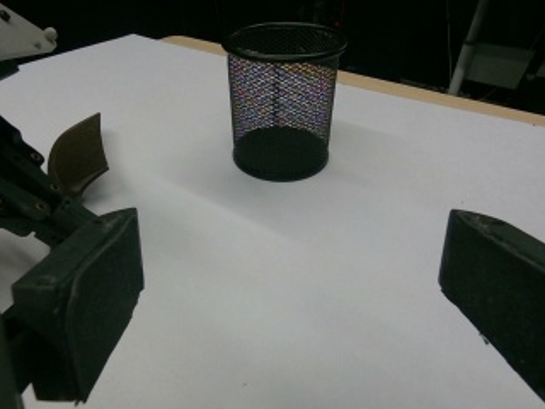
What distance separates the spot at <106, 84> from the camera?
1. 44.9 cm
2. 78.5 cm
1
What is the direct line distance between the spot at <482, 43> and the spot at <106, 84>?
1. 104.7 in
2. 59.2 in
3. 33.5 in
2
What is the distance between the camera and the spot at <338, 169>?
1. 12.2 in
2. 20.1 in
1
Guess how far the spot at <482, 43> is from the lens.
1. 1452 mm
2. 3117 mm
1
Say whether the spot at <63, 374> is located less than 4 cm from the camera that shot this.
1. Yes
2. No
2
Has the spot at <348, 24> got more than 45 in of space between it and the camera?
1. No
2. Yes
2
